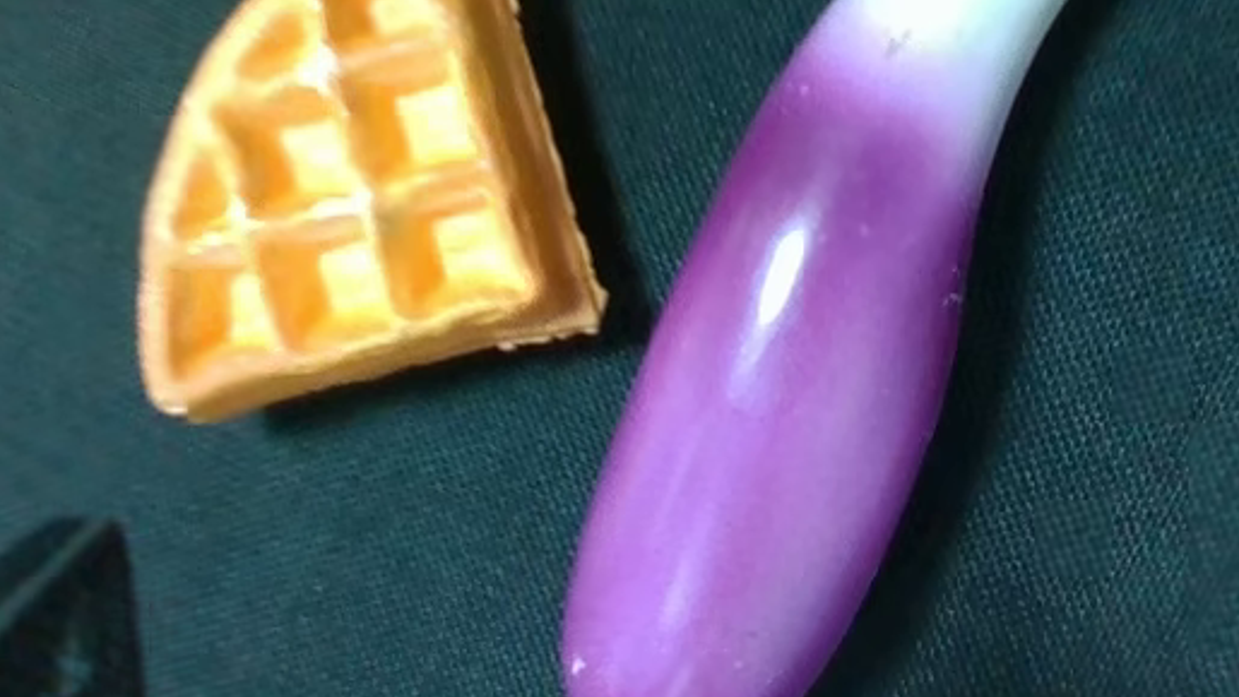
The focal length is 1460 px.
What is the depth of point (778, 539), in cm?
23.3
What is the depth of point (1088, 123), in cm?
26.0
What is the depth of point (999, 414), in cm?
26.6
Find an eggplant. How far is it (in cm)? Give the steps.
Position in the image: (795, 378)
Opposite edges: (730, 167), (967, 268)
Apparent size = sqrt((967 - 730)^2 + (268 - 167)^2) = 258 px
Physical size ≈ 4.2 cm
Distance = focal length * physical size / apparent size = 1460 * 4.2 / 258 = 23.8 cm
